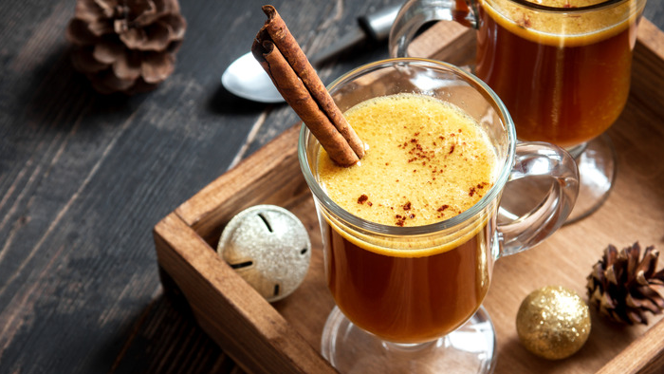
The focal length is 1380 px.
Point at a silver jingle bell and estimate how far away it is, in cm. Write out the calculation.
Location: (267, 250)
Edge pixels: (237, 214), (298, 286)
Size in the image = sqrt((298 - 237)**2 + (286 - 214)**2) = 94 px
True size ~ 4.0 cm
Depth = focal length * true size / size in the image = 1380 * 4.0 / 94 = 58.7 cm
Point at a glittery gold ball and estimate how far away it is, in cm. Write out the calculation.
Location: (553, 322)
Edge pixels: (516, 315), (590, 329)
Size in the image = sqrt((590 - 516)**2 + (329 - 315)**2) = 75 px
True size ~ 3.1 cm
Depth = focal length * true size / size in the image = 1380 * 3.1 / 75 = 57.0 cm
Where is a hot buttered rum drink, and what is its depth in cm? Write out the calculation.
Location: (410, 195)
Edge pixels: (402, 341), (417, 96)
Size in the image = sqrt((417 - 402)**2 + (341 - 96)**2) = 245 px
True size ~ 9.2 cm
Depth = focal length * true size / size in the image = 1380 * 9.2 / 245 = 51.8 cm
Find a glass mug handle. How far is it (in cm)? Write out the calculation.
Location: (549, 204)
Edge pixels: (522, 251), (557, 146)
Size in the image = sqrt((557 - 522)**2 + (251 - 146)**2) = 111 px
True size ~ 4.3 cm
Depth = focal length * true size / size in the image = 1380 * 4.3 / 111 = 53.5 cm
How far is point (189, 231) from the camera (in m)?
0.573
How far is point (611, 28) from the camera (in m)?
0.549
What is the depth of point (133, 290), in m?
0.643
